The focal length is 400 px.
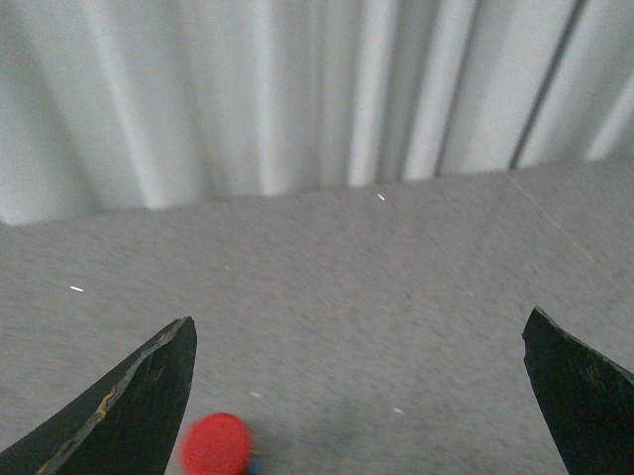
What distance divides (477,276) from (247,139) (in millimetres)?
300

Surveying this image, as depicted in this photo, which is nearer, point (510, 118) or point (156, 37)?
point (156, 37)

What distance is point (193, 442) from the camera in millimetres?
205

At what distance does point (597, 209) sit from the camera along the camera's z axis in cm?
50.7

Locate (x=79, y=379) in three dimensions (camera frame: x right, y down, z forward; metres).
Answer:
(-0.188, 0.108, 0.311)

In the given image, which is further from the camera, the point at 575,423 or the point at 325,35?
the point at 325,35

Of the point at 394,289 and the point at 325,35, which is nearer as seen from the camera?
the point at 394,289

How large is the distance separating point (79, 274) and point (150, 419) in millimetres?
378

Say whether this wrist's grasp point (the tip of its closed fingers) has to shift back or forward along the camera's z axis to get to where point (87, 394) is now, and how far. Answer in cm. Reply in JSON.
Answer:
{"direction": "back", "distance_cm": 3.1}

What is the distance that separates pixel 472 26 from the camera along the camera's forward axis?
0.44m

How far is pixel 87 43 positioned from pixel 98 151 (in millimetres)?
115

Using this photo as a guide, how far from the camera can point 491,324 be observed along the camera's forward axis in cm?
36.4

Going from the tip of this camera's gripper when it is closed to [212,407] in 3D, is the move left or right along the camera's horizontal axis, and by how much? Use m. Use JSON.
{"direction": "left", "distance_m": 0.087}

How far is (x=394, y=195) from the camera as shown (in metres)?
0.51

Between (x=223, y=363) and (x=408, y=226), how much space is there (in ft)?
0.86

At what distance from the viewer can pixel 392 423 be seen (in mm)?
293

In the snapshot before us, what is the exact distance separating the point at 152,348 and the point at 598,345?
39.7 centimetres

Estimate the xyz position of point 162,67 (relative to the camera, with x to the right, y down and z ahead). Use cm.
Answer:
(-15.5, -17.7, 39.5)

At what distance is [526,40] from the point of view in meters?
0.46

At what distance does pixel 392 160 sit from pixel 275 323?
297 mm

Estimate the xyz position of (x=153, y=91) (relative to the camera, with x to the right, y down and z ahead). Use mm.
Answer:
(-168, -156, 403)

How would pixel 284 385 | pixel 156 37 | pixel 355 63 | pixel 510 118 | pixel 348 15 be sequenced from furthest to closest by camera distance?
1. pixel 510 118
2. pixel 355 63
3. pixel 348 15
4. pixel 156 37
5. pixel 284 385

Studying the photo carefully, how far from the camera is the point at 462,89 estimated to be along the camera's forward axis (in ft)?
1.61

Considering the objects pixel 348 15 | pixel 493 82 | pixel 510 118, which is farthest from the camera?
pixel 510 118

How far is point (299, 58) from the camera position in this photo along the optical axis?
428 millimetres

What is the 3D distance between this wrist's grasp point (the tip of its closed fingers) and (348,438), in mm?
218

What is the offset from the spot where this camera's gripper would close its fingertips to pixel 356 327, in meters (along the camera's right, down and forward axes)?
(0.027, 0.054, 0.254)
